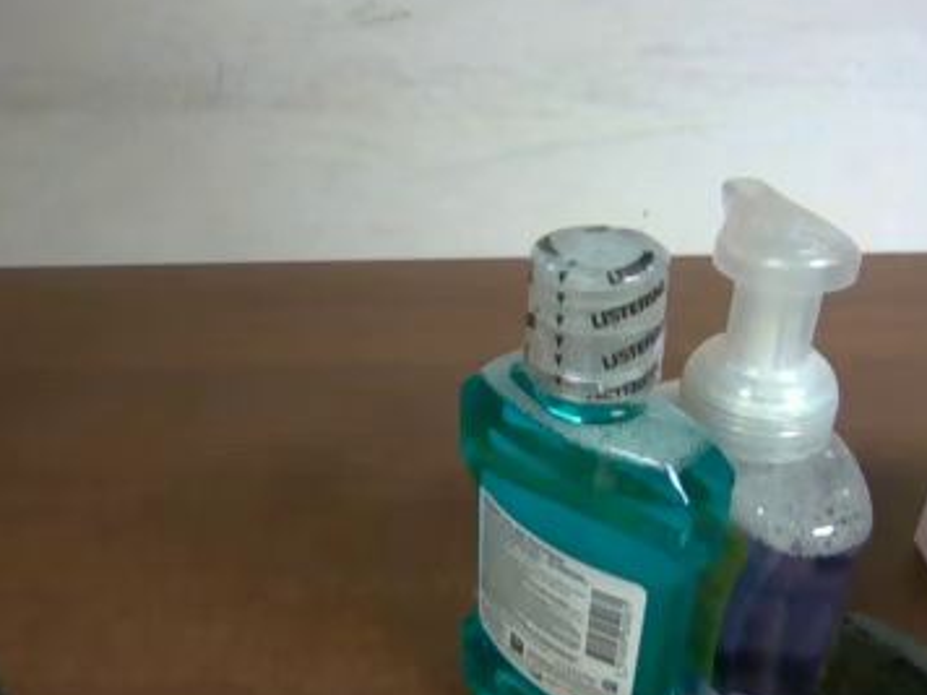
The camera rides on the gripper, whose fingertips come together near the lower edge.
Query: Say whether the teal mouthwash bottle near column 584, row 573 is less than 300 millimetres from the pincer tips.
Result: Yes.
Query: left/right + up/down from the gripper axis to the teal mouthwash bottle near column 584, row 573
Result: 43 millimetres to the right and 68 millimetres down.
